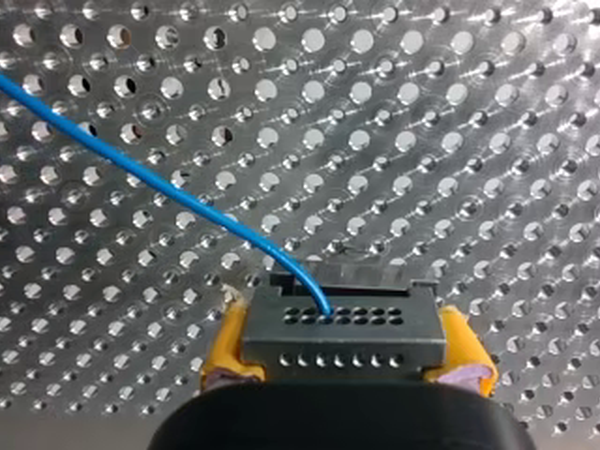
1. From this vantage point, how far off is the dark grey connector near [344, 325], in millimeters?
103
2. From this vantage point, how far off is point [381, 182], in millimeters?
240
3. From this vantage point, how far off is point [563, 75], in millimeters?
218
